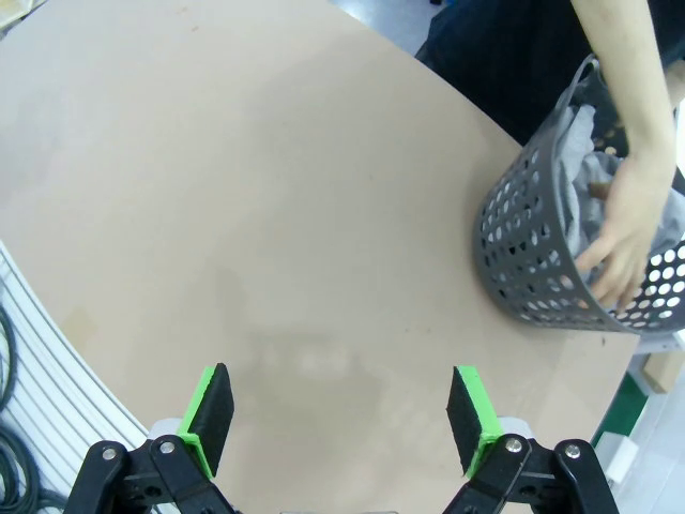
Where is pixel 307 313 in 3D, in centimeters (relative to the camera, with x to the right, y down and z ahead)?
(-3.6, 5.0, 40.0)

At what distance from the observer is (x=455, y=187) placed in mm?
459

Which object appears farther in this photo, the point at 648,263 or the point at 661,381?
the point at 661,381

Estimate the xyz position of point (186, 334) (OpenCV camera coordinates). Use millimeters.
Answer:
(-161, 72, 376)

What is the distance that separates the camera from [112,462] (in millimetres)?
77

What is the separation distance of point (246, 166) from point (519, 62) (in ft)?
1.256

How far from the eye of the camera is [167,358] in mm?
367

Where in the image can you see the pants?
(585, 138)

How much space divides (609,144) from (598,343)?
27.3 cm

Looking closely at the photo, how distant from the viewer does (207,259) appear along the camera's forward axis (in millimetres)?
395

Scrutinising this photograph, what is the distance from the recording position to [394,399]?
39.5cm

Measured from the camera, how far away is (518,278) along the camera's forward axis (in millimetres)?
350

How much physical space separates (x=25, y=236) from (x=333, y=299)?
0.392m

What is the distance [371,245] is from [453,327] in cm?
13.0

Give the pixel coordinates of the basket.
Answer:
(524, 269)

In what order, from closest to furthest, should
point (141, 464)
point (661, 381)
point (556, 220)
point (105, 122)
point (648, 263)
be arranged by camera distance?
point (141, 464), point (556, 220), point (648, 263), point (105, 122), point (661, 381)

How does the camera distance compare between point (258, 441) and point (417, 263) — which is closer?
point (258, 441)

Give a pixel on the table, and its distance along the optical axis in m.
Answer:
[301, 182], 0.430 m

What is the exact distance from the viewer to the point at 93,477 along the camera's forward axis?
71 millimetres

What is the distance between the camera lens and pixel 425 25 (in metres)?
1.611
